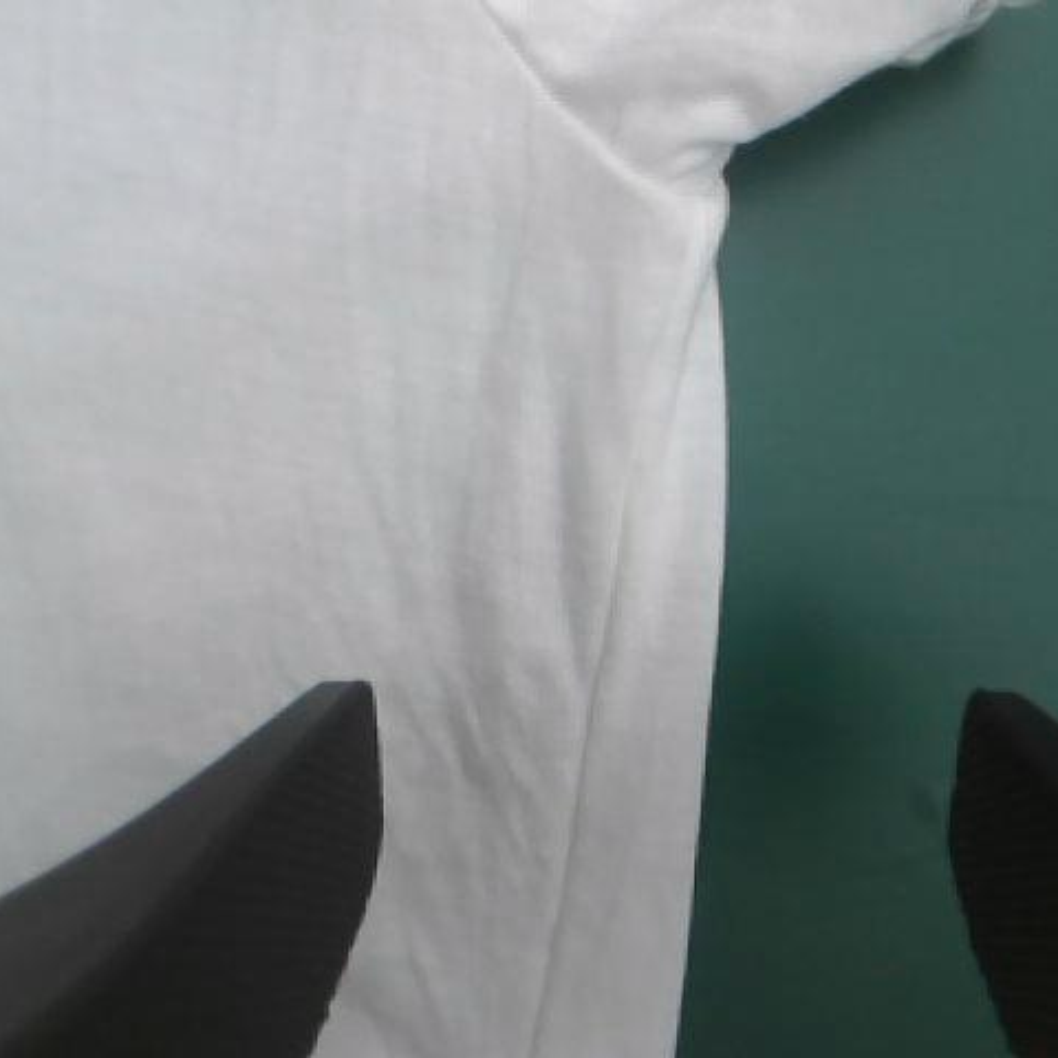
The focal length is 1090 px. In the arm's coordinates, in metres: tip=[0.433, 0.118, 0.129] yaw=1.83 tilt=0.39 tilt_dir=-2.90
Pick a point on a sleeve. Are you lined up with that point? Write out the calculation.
Sleeve: at (675, 82)
Going straight down, the gripper lands at: (661, 695)
Error right in the picture ≈ -0.001 m
Error up in the picture ≈ 0.094 m
Picture right, in the arm's axes = (cos(yaw), sin(yaw)) = (cos(1.83), sin(1.83)) = (-0.256, 0.967)
Picture up, in the arm's axes = (-sin(yaw), cos(yaw)) = (-0.967, -0.256)
Move = error right * picture right + error up * picture up = -0.001 * (-0.256, 0.967) + 0.094 * (-0.967, -0.256) = (-0.091, -0.025) m
Target = tip + move = (0.433, 0.118) + (-0.091, -0.025) = (0.342, 0.093) m
Length of the move = sqrt((-0.091)^2 + (-0.025)^2) = 0.094 m
Lined up (within 0.02 m)? 0.094 >= 0.02, so no
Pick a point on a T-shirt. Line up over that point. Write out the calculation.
T-shirt: at (338, 336)
Going straight down, the gripper lands at: (661, 695)
Error right in the picture ≈ -0.050 m
Error up in the picture ≈ 0.054 m
Picture right, in the arm's axes = (cos(yaw), sin(yaw)) = (cos(1.83), sin(1.83)) = (-0.256, 0.967)
Picture up, in the arm's axes = (-sin(yaw), cos(yaw)) = (-0.967, -0.256)
Move = error right * picture right + error up * picture up = -0.050 * (-0.256, 0.967) + 0.054 * (-0.967, -0.256) = (-0.039, -0.062) m
Target = tip + move = (0.433, 0.118) + (-0.039, -0.062) = (0.394, 0.056) m
Length of the move = sqrt((-0.039)^2 + (-0.062)^2) = 0.073 m
Lined up before moving (within 0.02 m)? 0.073 >= 0.02, so no
